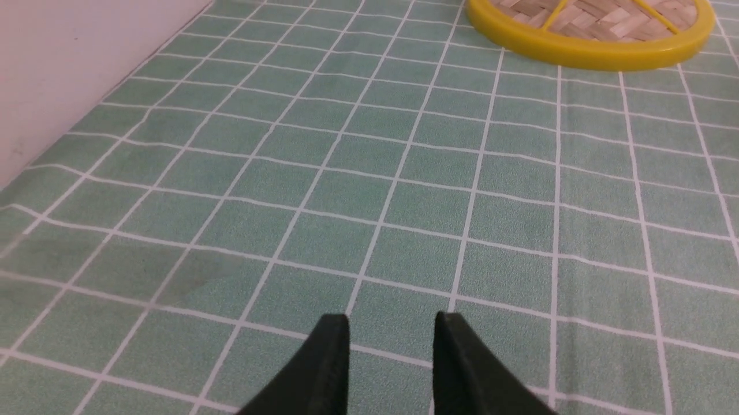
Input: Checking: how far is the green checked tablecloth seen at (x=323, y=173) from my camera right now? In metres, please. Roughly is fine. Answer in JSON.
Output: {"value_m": 0.35}
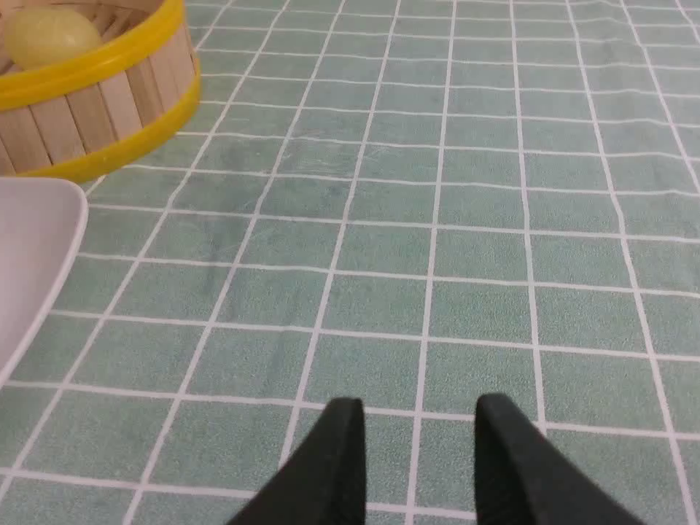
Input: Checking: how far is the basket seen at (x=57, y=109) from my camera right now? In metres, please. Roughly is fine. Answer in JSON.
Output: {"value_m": 0.36}
